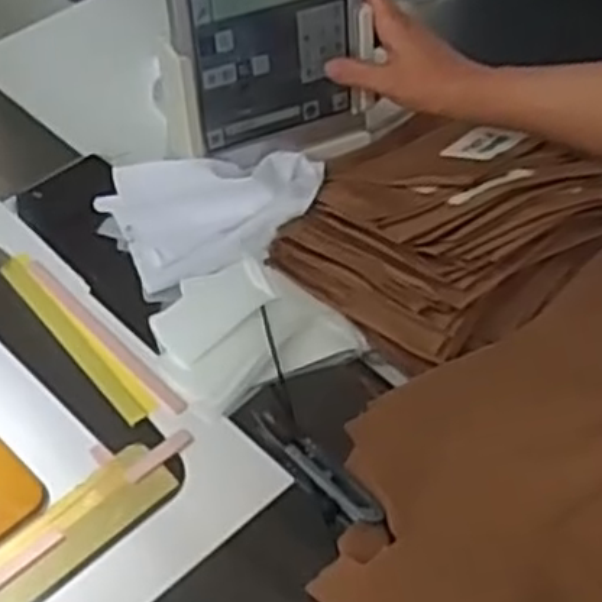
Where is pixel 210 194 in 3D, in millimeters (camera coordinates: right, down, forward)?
(-66, -77, 675)

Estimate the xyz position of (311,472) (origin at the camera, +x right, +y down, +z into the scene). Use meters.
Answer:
(0.006, 0.104, 0.567)

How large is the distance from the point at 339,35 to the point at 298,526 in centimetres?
36.3

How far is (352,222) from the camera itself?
64.0 cm

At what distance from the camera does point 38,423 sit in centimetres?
56.9

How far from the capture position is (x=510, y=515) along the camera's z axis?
0.55 m

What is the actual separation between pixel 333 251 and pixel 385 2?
19.2 cm

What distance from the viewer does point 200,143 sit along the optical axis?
67.0cm

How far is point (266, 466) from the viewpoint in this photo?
22.31 inches

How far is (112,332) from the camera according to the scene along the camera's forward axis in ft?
2.05

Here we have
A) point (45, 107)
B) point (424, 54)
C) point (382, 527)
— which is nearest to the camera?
point (382, 527)

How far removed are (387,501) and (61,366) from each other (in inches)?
8.91

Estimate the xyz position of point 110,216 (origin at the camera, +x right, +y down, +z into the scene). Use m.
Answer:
(-0.143, -0.064, 0.689)

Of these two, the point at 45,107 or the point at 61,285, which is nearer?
the point at 61,285

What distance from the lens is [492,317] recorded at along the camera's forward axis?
616mm

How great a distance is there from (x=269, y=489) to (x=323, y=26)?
345 mm

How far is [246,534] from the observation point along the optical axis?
0.54 m

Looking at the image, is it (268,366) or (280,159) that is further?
(280,159)

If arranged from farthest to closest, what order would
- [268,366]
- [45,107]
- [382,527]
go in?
1. [45,107]
2. [268,366]
3. [382,527]

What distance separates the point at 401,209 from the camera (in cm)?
63.5

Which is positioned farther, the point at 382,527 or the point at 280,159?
the point at 280,159

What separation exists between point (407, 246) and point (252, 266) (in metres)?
0.11

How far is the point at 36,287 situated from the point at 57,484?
161mm
